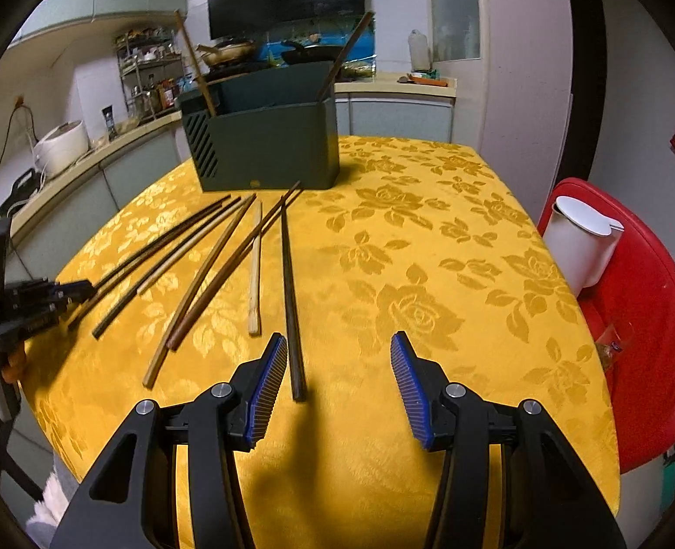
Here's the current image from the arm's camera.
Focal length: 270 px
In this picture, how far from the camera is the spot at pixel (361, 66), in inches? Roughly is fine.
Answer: ~44 inches
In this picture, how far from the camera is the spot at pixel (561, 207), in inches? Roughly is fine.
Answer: ~14 inches
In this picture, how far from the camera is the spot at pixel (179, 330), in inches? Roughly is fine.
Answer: ~7 inches
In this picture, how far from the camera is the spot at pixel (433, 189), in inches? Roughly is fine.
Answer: ~13 inches
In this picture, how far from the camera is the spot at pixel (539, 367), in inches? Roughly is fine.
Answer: ~5 inches
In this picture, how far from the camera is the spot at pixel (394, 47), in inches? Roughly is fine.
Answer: ~41 inches
